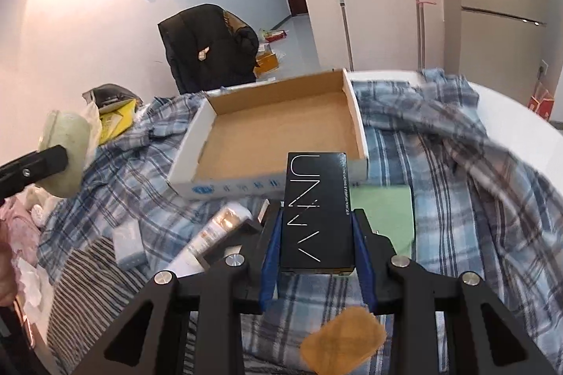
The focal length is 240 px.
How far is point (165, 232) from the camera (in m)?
0.237
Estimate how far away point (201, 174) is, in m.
0.313
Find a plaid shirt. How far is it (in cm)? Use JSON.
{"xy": [489, 215], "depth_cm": 18.5}
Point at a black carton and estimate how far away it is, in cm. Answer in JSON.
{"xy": [318, 242], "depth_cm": 10.5}
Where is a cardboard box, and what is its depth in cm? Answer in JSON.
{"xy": [239, 140], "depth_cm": 34.6}
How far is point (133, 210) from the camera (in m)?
0.287
